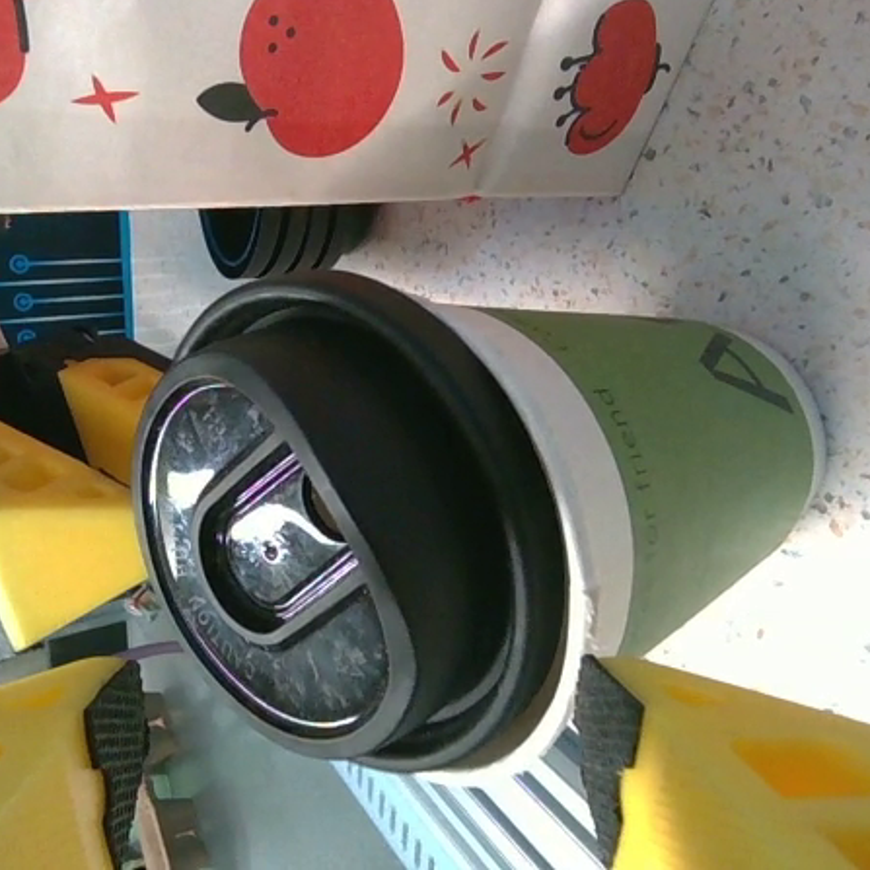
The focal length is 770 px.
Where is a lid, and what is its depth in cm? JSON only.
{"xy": [368, 596], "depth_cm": 10.7}
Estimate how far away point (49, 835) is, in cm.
6.8
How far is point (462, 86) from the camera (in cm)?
16.6
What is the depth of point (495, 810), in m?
0.310
